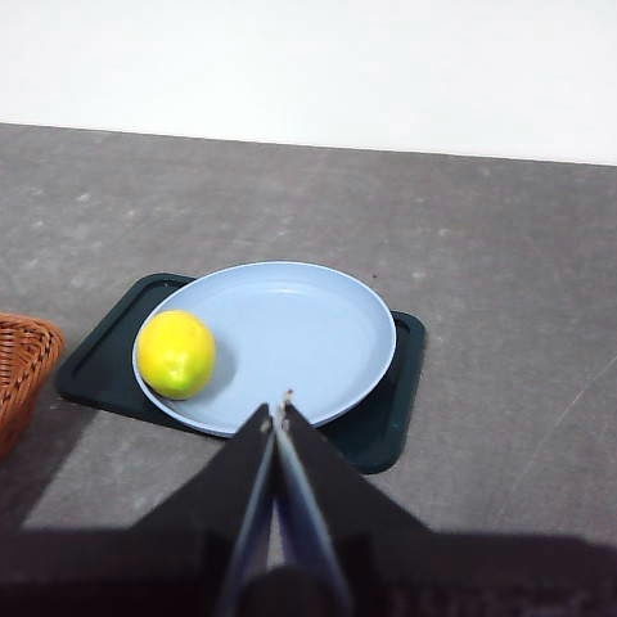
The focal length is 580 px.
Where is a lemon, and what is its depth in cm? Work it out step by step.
Position in the image: (176, 346)
Edges: (175, 310), (175, 399)
Apparent size = 399 - 310 = 89 px
Actual size: about 6.5 cm
Depth = focal length * actual size / apparent size = 580 * 6.5 / 89 = 42.4 cm
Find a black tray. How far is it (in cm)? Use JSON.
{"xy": [95, 378], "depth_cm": 45.2}
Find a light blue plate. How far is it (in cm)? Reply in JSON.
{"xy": [301, 328], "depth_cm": 47.5}
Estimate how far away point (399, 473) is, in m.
0.377
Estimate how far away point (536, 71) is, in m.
0.665
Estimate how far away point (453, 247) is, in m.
0.580
